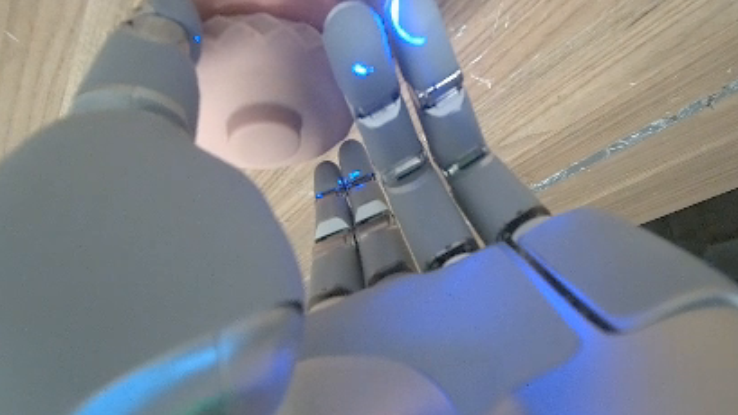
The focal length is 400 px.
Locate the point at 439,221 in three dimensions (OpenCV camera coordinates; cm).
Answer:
(1.9, 0.3, 10.7)

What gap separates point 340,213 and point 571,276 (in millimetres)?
87

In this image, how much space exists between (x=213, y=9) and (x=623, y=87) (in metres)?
0.251

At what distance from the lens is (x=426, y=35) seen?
10.1cm

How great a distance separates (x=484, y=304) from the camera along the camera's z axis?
70 mm

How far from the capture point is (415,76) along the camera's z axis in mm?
107

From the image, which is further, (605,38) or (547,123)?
(547,123)

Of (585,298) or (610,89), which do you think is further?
(610,89)

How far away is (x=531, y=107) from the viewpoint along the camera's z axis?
0.259 m

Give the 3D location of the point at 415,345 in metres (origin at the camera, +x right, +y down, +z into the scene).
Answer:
(0.008, 0.020, 0.067)

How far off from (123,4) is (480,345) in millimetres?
178

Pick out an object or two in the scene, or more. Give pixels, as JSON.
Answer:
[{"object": "pink ring", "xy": [262, 92]}]

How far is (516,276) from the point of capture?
0.237 feet

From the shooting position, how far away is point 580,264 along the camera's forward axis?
0.071 metres

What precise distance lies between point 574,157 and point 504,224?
273 mm

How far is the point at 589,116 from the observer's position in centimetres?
27.8

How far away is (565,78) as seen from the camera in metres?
0.238

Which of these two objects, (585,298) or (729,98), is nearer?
(585,298)
